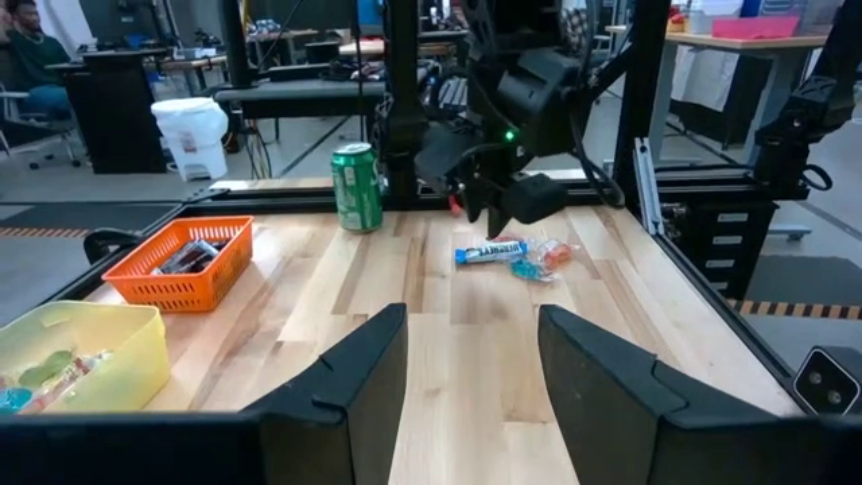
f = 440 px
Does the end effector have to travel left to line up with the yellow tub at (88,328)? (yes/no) yes
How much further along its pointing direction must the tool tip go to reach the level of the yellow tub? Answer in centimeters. Around 25.4 centimeters forward.
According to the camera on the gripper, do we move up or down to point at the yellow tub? It's down.
